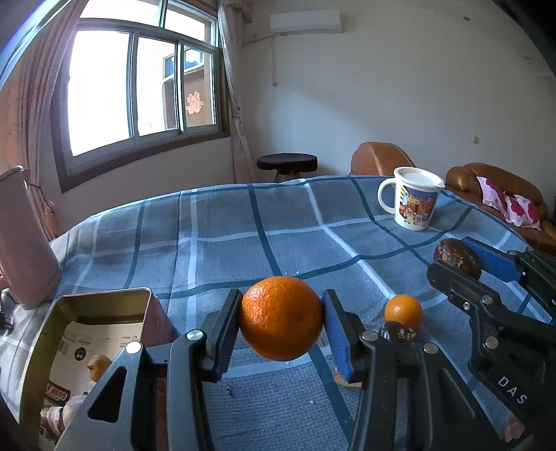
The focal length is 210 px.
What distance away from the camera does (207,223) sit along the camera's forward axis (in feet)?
1.083

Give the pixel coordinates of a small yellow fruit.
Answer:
(98, 366)

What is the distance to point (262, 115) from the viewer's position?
7.342 feet

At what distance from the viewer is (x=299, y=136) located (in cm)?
227.8

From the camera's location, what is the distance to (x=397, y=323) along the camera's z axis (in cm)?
13.8

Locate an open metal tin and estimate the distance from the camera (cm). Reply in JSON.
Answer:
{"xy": [104, 301], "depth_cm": 15.8}

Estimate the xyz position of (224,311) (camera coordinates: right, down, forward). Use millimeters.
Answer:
(-26, 34, 94)

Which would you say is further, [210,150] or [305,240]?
[210,150]

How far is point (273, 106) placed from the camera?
2156 mm

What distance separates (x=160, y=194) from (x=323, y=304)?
1.561m

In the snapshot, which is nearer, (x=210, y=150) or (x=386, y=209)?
(x=386, y=209)

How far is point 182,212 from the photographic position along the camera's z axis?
0.335 metres

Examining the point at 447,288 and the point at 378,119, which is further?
the point at 378,119

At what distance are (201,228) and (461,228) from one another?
46.5cm

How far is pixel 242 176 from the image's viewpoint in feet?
7.831

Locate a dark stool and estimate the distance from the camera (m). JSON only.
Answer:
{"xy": [286, 162], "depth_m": 1.938}

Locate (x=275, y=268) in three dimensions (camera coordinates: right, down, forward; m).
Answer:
(-0.005, 0.037, 0.264)

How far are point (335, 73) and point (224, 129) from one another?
139.9 cm

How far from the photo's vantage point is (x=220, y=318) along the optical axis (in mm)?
89

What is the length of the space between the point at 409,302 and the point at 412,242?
18.2cm
